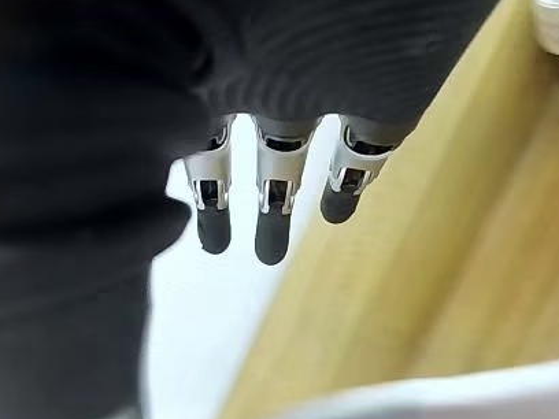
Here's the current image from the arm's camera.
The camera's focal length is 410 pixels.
The shelf board located at column 470, row 234 and the spot at pixel column 318, row 43 sit about 144 mm from each other.
The scene depth at the shelf board located at column 470, row 234 is 182 mm.
Between the spot at pixel column 378, row 156 and the spot at pixel column 474, row 206, the one lying at greater depth is the spot at pixel column 474, row 206.
Of the spot at pixel column 414, row 80 and the spot at pixel column 77, row 0, the more distant from the viewpoint is the spot at pixel column 414, row 80.
